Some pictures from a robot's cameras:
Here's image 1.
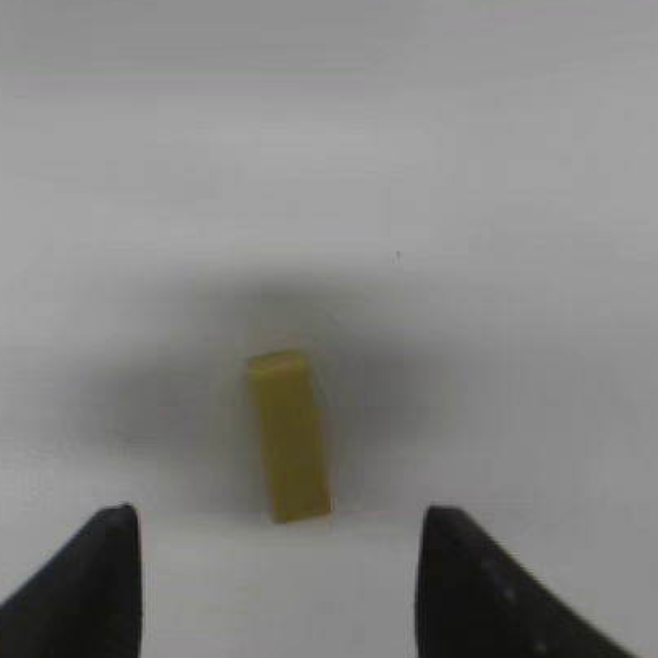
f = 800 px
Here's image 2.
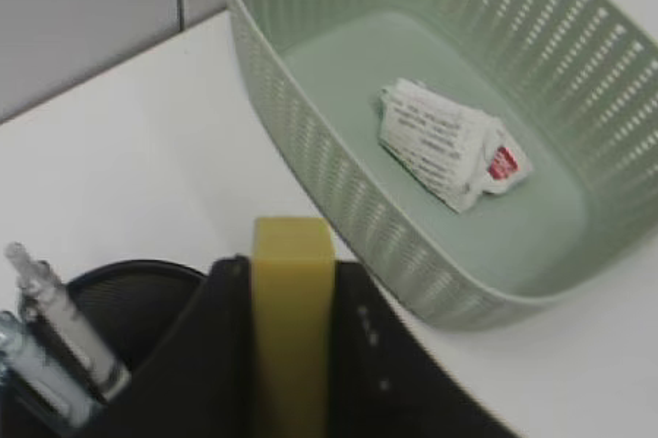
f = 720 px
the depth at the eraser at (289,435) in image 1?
Around 16.3 cm.
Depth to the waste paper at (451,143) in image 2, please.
35.5 cm from the camera.
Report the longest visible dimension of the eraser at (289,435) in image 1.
I'd put the eraser at (289,435) in image 1 at 3.5 cm.
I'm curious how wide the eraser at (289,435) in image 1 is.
It's about 1.4 cm across.
